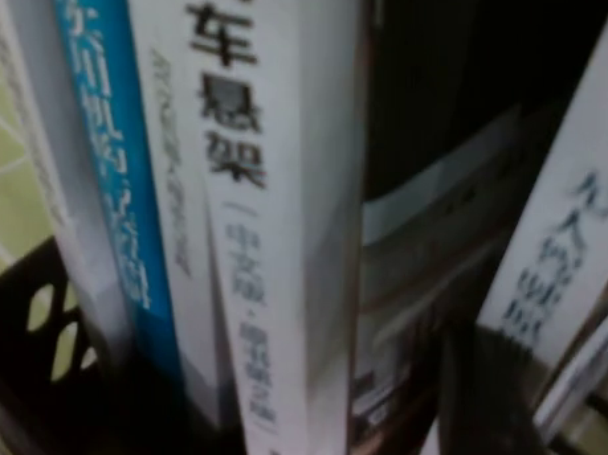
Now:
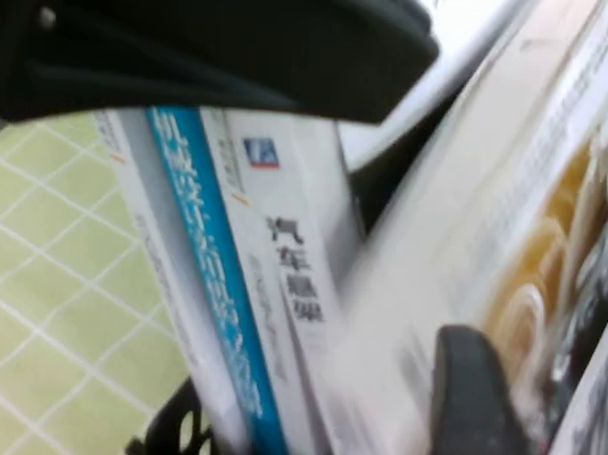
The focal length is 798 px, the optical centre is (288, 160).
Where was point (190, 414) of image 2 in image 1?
[48, 287]
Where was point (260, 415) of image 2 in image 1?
[147, 307]
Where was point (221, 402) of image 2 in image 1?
[94, 280]
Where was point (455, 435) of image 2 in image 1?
on the gripper
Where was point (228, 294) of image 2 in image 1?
[114, 122]
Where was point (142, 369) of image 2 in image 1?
[17, 210]
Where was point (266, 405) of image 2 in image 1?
[157, 295]
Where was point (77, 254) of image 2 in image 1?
out of view
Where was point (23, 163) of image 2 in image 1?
out of view
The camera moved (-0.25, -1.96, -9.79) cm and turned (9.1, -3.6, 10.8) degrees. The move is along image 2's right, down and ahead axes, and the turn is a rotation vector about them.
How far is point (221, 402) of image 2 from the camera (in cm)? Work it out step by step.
Match in image 1: (94, 280)
Lens distortion: small
Without the rotation = (94, 280) rotated by (-9.1, 3.6, -10.8) degrees = (178, 442)
Shift in x = 178 - 221 = -43 px
Pixels from centre = 178 - 288 = -110 px
Depth = (focal length * move right - pixels from centre * move ahead) / shift = (798 * (-0.25) - (-110) * (-9.79)) / (-43) = (-199.5 - 1076.9) / (-43) = -1276.4 / (-43) = 29.7 cm
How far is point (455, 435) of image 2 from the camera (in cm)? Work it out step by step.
Match in image 1: it moves with the camera, so can't triangulate
Depth by eye ≈ 8.4 cm
